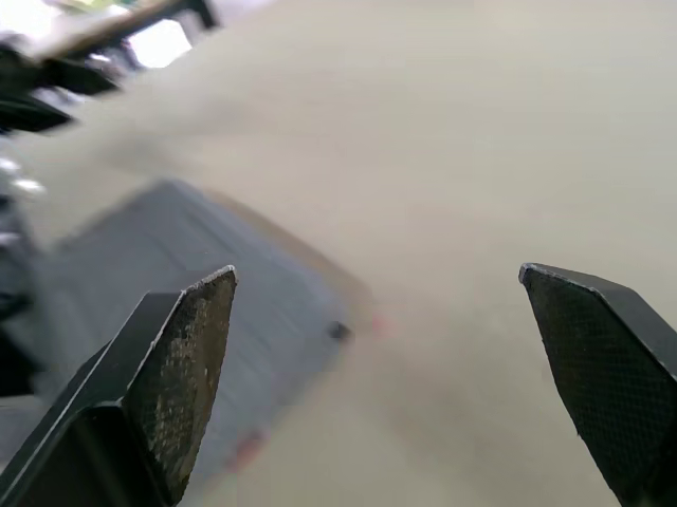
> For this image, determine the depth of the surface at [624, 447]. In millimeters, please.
~65 millimeters
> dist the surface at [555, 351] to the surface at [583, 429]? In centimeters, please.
~1.6 centimeters
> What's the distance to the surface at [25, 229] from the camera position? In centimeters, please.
~42.1 centimeters
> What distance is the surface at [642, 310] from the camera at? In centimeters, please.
~6.8 centimeters
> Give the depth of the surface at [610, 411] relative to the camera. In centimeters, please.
~6.8 centimeters
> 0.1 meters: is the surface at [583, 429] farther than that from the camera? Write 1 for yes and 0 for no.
0
